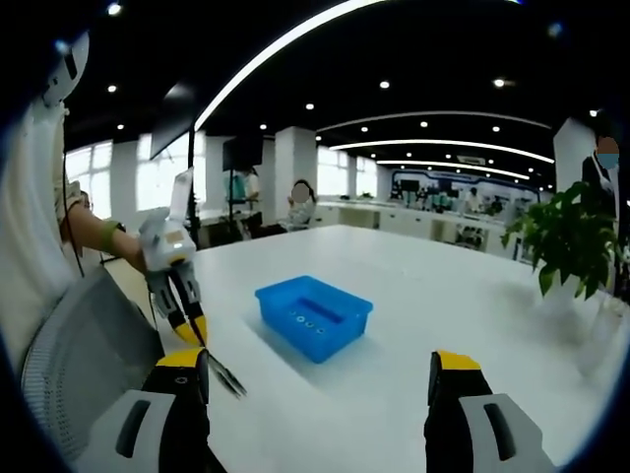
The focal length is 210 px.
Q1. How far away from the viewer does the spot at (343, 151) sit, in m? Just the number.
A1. 5.299

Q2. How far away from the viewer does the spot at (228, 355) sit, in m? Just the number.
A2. 0.256

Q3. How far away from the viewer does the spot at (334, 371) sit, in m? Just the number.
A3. 0.241

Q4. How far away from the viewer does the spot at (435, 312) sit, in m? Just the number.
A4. 0.364

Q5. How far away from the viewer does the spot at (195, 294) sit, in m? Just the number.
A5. 0.276

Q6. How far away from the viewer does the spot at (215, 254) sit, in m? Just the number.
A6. 0.720

